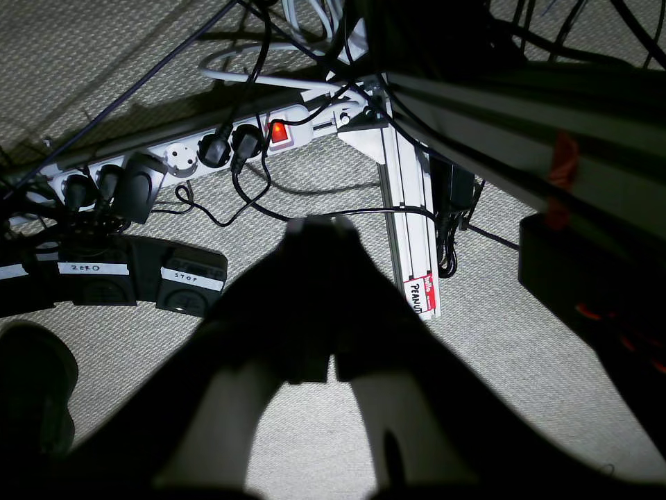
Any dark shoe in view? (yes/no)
yes
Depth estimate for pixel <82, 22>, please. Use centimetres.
43.4cm
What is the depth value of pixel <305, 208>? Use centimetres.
58.1cm
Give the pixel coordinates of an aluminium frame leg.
<417, 243>
